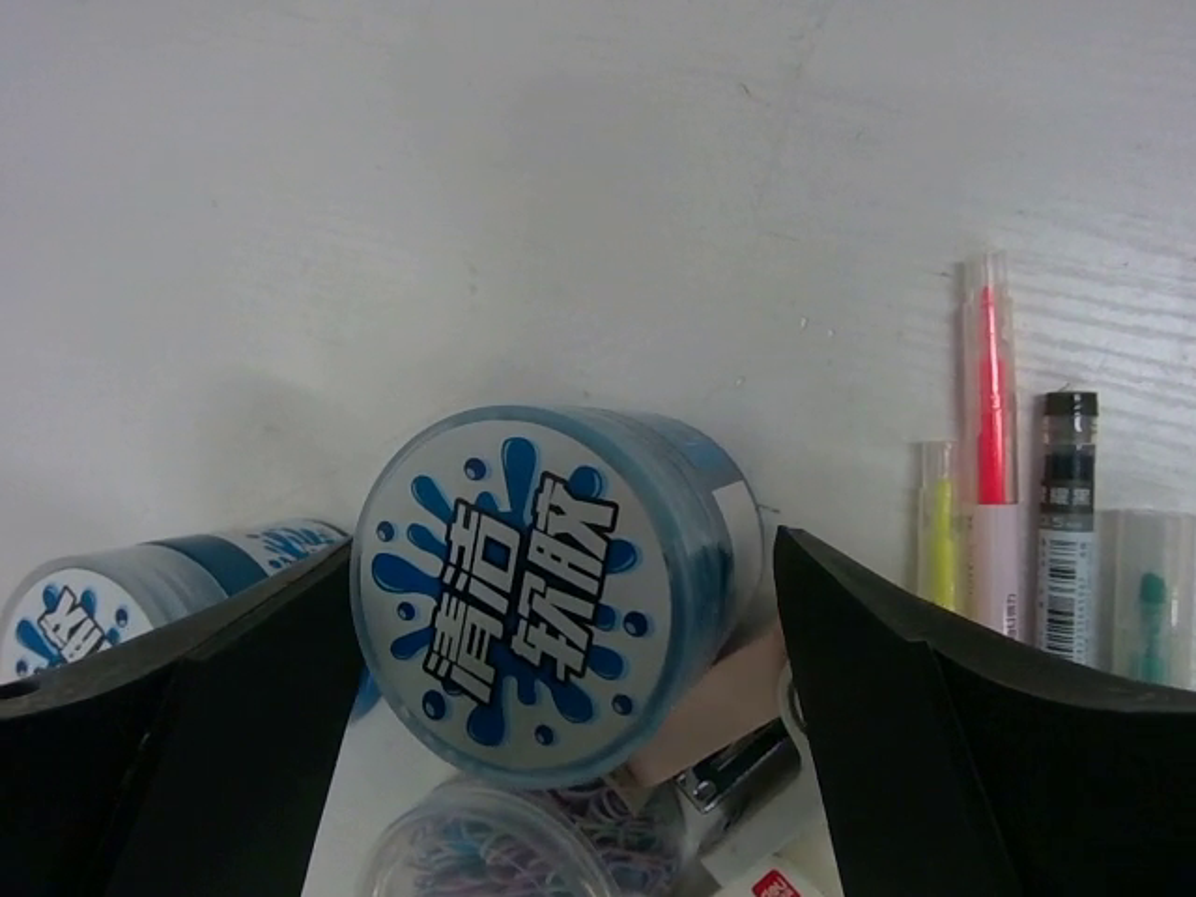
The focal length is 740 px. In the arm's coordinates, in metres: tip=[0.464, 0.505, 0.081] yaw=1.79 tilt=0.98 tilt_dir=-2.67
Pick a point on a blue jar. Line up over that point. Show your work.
Blue jar: at (557, 561)
Going straight down, the gripper lands at: (575, 549)
Gap right in the picture ≈ 0.009 m (measured in the arm's xy plane; from this camera angle, the point appears left of the landing spot)
Gap up in the picture ≈ 0.000 m
Picture right, in the arm's axes = (cos(yaw), sin(yaw)) = (cos(1.79), sin(1.79)) = (-0.217, 0.976)
Picture up, in the arm's axes = (-sin(yaw), cos(yaw)) = (-0.976, -0.217)
Move = gap right · picture right + gap up · picture up = 0.009 · (-0.217, 0.976) + 0.000 · (-0.976, -0.217) = (-0.002, 0.009) m
New position = tip + move = (0.464, 0.505) + (-0.002, 0.009) = (0.462, 0.514) m
Length of the move = √((-0.002)² + 0.009²) = 0.009 m
Lined up before the move (within 0.02 m)? 0.009 < 0.02, so yes
